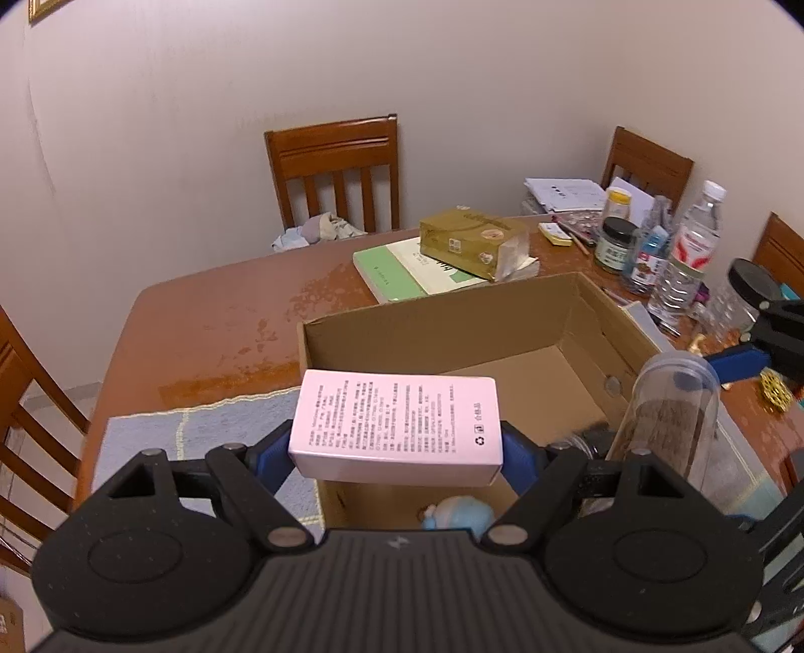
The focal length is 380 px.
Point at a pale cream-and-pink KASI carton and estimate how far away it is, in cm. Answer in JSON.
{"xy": [389, 429], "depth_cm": 13.2}
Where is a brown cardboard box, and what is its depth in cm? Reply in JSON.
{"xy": [551, 338], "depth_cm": 41.4}
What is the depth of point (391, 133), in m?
0.974
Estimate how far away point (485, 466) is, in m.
0.124
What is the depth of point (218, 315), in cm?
49.8
